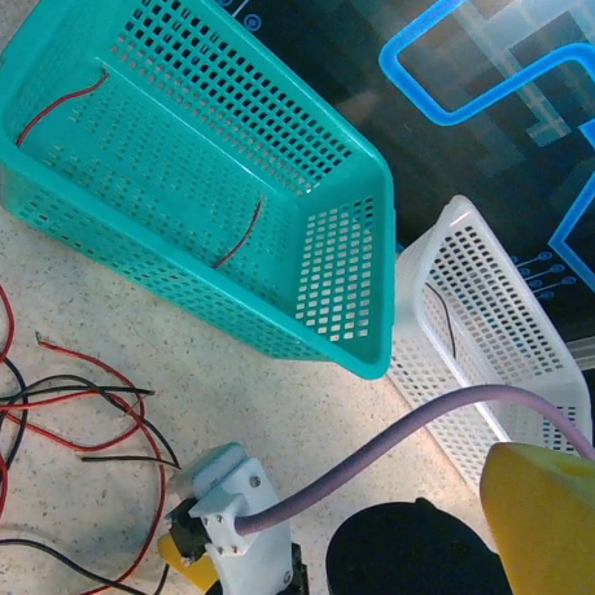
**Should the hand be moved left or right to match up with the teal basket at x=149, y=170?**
My answer: left.

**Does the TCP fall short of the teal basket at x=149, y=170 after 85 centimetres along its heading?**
no

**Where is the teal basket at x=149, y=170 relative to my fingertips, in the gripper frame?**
Shift 7.5 centimetres left, 4.5 centimetres down and 38.9 centimetres forward.

